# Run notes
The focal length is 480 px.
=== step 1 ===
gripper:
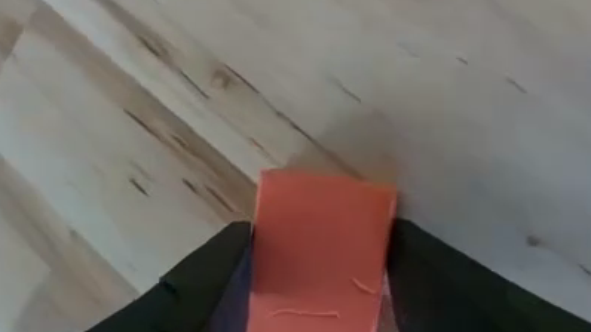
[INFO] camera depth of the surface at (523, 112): 9 centimeters
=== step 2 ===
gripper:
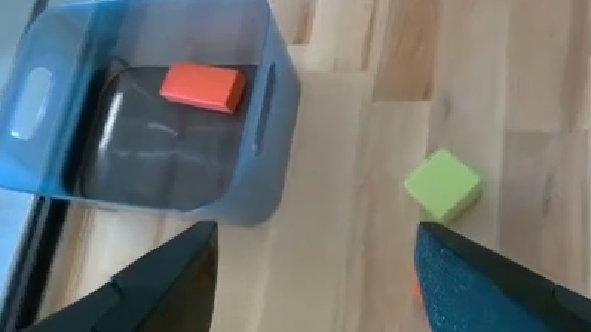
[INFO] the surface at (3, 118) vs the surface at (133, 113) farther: The surface at (133, 113)
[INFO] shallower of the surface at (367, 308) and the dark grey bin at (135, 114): The surface at (367, 308)
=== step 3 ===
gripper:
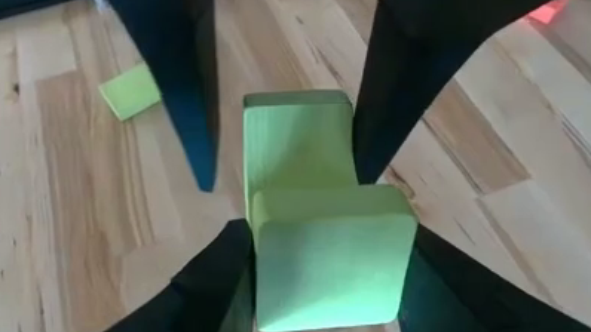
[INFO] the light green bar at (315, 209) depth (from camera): 9 centimeters
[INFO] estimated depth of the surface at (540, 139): 33 centimeters
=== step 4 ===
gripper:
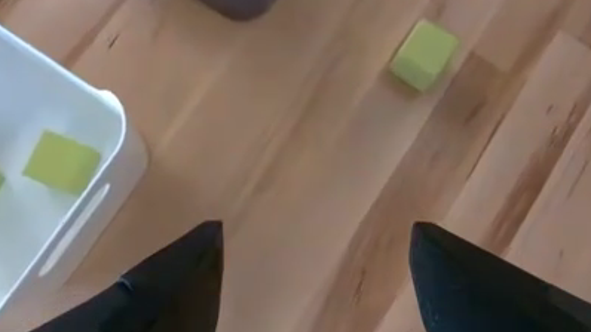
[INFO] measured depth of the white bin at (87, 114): 32 centimeters
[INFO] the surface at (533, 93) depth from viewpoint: 34 centimeters
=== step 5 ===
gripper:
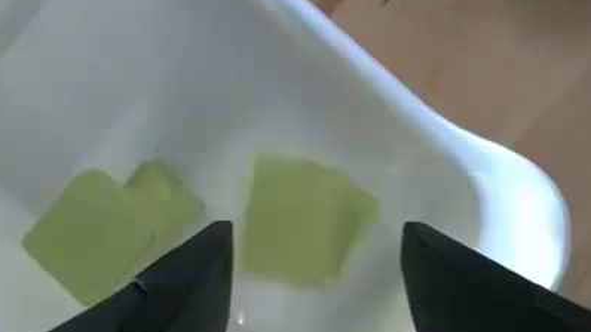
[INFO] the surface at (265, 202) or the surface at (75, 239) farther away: The surface at (265, 202)
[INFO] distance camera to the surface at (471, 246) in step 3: 29 centimeters
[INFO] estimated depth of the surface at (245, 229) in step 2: 33 centimeters
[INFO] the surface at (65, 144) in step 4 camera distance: 28 centimeters
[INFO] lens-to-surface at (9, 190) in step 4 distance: 31 centimeters
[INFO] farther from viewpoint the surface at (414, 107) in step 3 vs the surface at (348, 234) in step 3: The surface at (414, 107) in step 3
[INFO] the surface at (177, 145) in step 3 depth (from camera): 33 centimeters
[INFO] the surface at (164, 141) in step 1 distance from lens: 11 centimeters
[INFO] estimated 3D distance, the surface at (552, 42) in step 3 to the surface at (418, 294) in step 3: 36 centimeters
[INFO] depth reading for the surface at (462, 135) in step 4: 33 centimeters
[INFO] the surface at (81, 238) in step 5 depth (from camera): 13 centimeters
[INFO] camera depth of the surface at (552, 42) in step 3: 38 centimeters
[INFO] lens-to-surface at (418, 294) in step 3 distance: 9 centimeters
